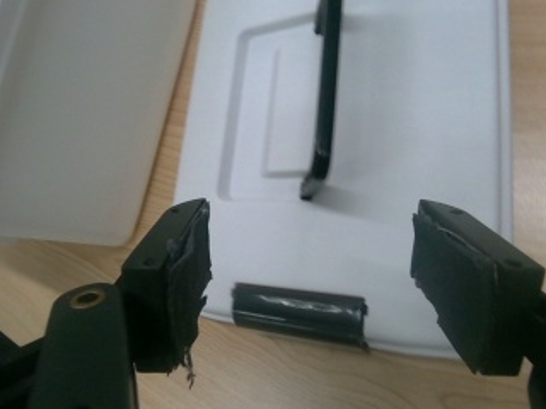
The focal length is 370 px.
1. how far away is the spot at pixel <11, 191> from the spot at pixel <470, 385>
Answer in meters. Tell me briefly.
Close to 0.243 m.
2. Depth order question: does the spot at pixel <381, 225> come after the spot at pixel <258, 384> going away from the camera? True or false?
false
3. What depth does the camera see the spot at pixel <273, 190> at? Answer in meters. Answer in a sentence.
It's roughly 0.200 m from the lens.
4. Which one is more in the foreground, the spot at pixel <11, 191> or the spot at pixel <470, 385>? Answer in a sentence.
The spot at pixel <470, 385> is in front.
5. Which is at less depth: the spot at pixel <434, 36> or the spot at pixel <82, 321>? Answer in a sentence.
The spot at pixel <82, 321> is nearer.
6. Not the pixel distance, the real one: how far is the spot at pixel <381, 225> from the spot at pixel <434, 36>? Answer in meters. Tell me briefly.
About 0.096 m.
